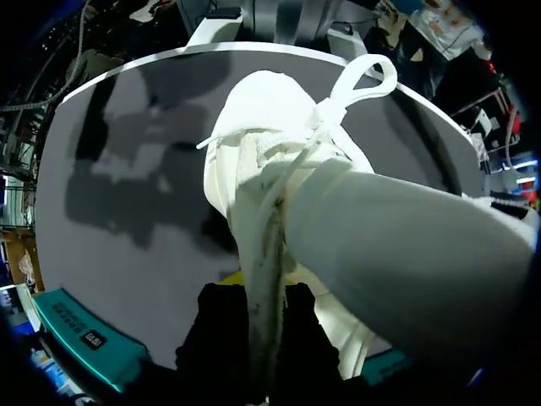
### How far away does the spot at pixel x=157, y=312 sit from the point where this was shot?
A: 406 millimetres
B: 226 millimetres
B

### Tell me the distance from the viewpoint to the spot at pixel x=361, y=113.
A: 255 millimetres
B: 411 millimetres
A

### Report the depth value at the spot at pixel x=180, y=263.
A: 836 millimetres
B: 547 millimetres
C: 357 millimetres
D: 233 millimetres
D

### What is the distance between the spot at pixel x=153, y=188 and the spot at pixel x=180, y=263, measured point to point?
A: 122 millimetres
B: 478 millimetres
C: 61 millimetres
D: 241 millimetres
A

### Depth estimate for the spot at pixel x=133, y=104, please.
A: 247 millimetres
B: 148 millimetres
A

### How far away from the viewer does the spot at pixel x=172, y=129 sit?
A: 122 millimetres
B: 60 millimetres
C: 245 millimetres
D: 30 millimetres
C

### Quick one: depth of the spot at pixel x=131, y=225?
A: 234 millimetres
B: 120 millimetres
A

